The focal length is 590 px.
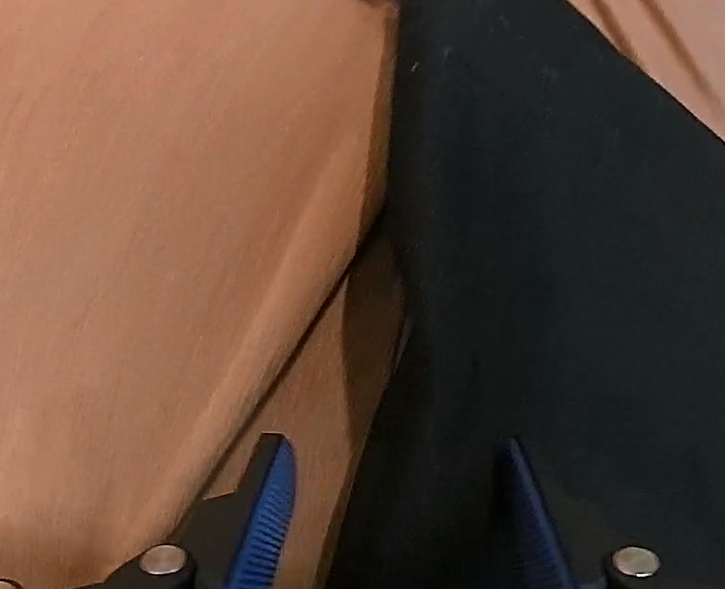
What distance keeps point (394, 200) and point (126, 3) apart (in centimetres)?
9.9

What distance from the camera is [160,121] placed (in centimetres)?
14.7

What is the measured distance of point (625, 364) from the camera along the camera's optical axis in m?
0.169

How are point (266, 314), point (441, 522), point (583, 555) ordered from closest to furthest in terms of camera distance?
point (583, 555)
point (441, 522)
point (266, 314)

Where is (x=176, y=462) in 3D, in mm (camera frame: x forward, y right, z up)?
(130, -44, -39)

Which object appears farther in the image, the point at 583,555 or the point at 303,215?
the point at 303,215

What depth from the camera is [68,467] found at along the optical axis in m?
0.118

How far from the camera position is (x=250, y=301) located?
148 mm

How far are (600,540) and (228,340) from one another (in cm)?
9.8

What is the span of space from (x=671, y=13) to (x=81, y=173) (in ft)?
1.243

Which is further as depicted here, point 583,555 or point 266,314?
point 266,314

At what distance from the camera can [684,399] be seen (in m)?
0.181

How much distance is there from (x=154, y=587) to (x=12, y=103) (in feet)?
0.404

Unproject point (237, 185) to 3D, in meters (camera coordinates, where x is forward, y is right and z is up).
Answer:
(0.154, -0.033, 0.029)

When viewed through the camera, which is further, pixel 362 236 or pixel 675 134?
pixel 675 134

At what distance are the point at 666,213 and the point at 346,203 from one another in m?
0.127

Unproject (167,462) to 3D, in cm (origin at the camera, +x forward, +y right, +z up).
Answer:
(12.9, -4.5, -3.9)

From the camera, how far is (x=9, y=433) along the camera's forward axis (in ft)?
0.371

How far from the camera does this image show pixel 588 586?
68 mm

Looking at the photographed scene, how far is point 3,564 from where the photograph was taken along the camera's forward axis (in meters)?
0.105

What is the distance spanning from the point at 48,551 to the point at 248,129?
12.0 cm

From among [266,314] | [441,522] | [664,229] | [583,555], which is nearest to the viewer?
[583,555]

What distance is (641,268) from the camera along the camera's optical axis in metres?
0.187
